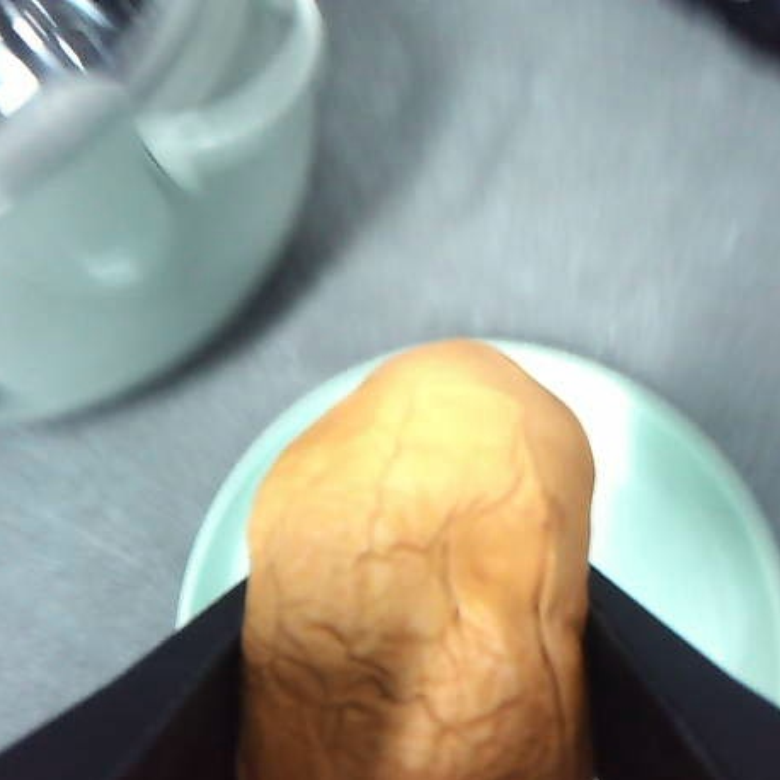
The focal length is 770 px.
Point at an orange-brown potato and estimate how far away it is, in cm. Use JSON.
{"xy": [419, 583], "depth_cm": 9.2}
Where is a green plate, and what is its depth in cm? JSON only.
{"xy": [680, 532], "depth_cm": 27.2}
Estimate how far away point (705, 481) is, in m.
0.265
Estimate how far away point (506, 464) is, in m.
0.096
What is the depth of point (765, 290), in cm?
30.6
